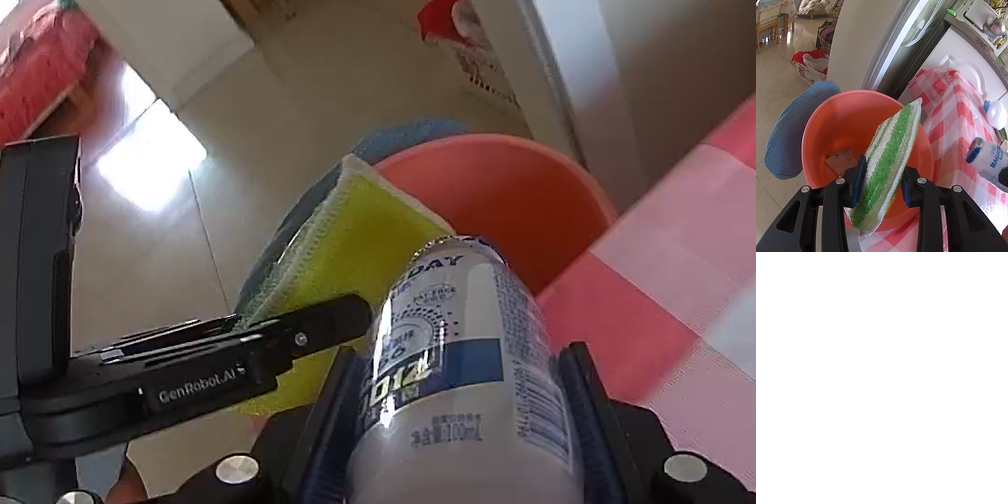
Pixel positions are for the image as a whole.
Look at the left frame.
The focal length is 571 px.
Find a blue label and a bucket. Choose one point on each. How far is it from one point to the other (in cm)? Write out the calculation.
Blue label: at (475, 364), depth ≈ 9.2 cm
Bucket: at (518, 187), depth ≈ 34.5 cm
Gap in the image plane ≈ 5.3 cm
Depth gap = 34.5 - 9.2 = 25.3 cm
Total distance = sqrt(gap in the image plane^2 + depth gap^2) = sqrt(5.3^2 + 25.3^2) = 25.8 cm
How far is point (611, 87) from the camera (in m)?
0.420
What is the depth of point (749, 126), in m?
0.180
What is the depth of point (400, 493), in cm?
7.5
